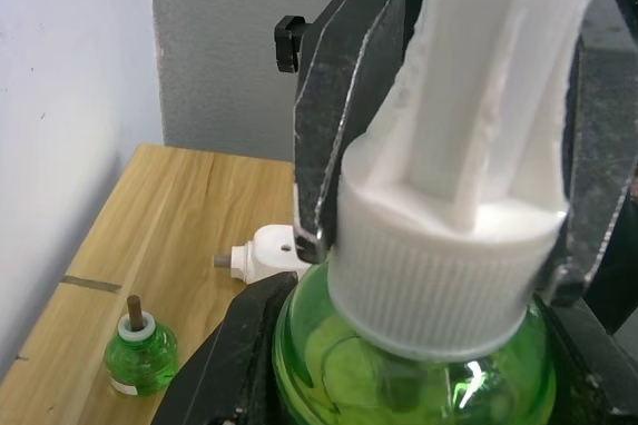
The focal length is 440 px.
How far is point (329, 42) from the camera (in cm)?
6.5
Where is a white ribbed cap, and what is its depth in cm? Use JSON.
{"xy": [431, 204], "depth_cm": 5.2}
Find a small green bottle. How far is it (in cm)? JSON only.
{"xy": [141, 352], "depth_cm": 25.6}
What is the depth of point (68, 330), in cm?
31.0
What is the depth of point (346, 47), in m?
0.06
